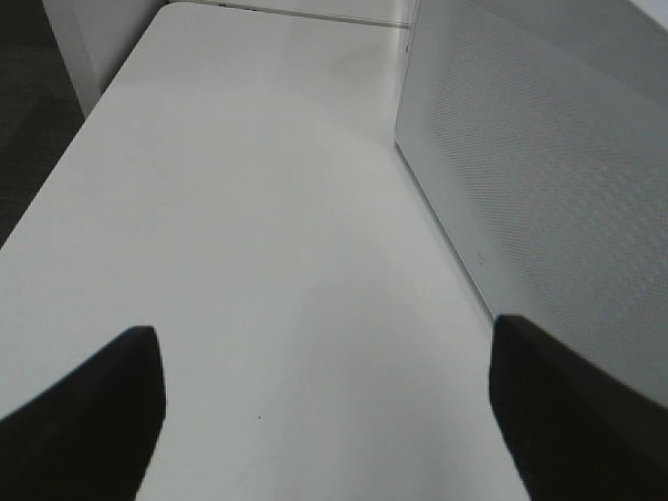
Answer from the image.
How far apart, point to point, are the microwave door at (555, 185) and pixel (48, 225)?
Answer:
about 0.40 m
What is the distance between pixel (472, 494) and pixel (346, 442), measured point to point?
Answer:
about 0.08 m
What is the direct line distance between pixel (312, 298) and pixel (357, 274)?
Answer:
about 0.04 m
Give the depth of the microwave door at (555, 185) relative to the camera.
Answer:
about 0.33 m
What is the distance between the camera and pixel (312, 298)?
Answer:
about 0.43 m
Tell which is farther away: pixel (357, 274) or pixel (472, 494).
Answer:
pixel (357, 274)
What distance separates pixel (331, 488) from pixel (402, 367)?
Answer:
about 0.10 m
